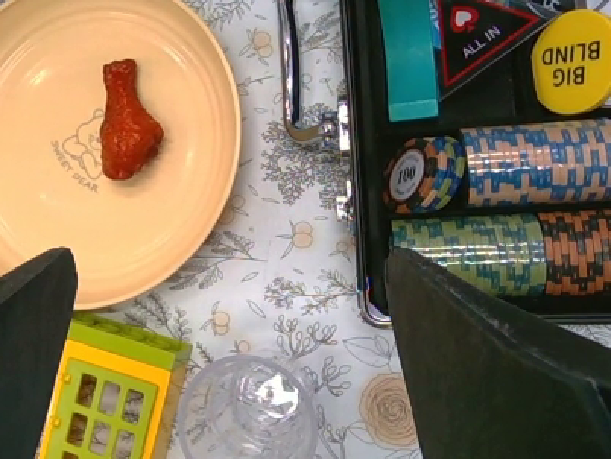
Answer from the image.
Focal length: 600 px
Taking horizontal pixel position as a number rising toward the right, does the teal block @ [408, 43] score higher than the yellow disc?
no
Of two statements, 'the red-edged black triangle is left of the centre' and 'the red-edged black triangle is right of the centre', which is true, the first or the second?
the second
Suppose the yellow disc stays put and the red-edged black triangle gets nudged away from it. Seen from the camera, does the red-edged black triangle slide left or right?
left
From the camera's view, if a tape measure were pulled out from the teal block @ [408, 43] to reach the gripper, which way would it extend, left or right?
left
